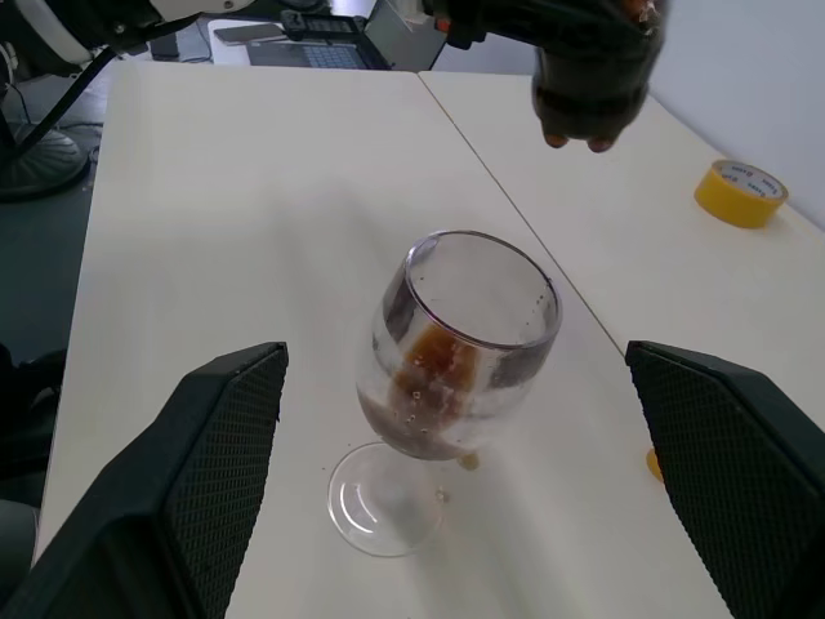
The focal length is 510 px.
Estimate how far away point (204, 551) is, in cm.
6.5
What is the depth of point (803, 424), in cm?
6.7
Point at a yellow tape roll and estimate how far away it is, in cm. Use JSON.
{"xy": [739, 192], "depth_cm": 54.2}
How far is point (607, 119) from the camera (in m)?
0.246
